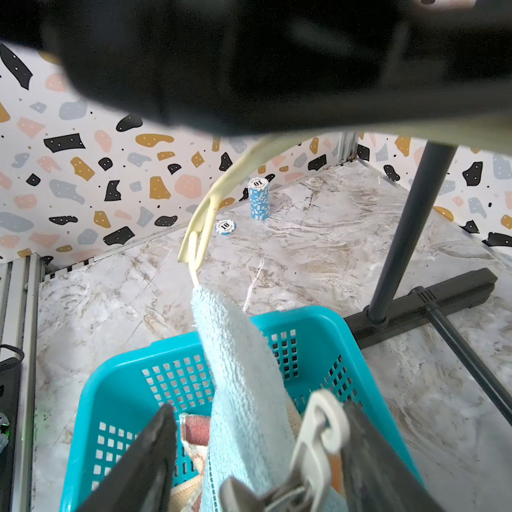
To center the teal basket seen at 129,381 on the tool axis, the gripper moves 13.2 cm to the left and 14.9 cm down.
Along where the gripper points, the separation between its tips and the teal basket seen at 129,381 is 14.2 cm.
